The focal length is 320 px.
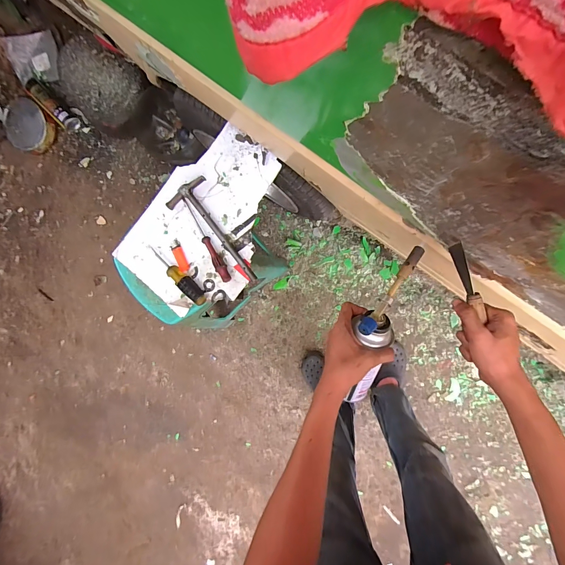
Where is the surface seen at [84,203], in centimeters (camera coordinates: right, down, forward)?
(-76.5, -30.4, 123.0)

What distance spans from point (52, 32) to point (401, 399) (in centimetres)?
169.0

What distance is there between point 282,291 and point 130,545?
1227 mm

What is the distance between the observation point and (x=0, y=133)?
1211mm

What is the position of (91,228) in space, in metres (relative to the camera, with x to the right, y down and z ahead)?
(-0.739, -0.209, 1.237)

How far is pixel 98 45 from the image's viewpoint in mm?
1047

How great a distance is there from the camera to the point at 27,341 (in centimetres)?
128.0

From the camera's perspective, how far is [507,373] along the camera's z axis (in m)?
0.388

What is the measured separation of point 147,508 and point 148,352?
60.9 cm

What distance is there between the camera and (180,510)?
4.051 feet

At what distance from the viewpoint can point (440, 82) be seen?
21.2 centimetres

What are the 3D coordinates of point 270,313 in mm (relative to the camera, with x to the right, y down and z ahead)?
(-43, 113, 1179)

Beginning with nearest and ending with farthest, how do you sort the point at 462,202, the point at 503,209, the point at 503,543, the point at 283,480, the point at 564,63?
1. the point at 564,63
2. the point at 503,209
3. the point at 462,202
4. the point at 283,480
5. the point at 503,543

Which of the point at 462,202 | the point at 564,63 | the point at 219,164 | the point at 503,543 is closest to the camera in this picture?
the point at 564,63

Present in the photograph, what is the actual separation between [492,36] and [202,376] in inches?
48.59

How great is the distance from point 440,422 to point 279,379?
58.2cm

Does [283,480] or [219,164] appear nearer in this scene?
[283,480]

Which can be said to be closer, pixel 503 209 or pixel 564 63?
pixel 564 63

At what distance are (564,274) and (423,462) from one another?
499 mm

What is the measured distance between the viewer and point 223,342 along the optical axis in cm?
119.9

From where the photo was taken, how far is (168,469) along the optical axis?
1239 millimetres

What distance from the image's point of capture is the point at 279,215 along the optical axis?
1150mm

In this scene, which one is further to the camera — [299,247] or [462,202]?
[299,247]
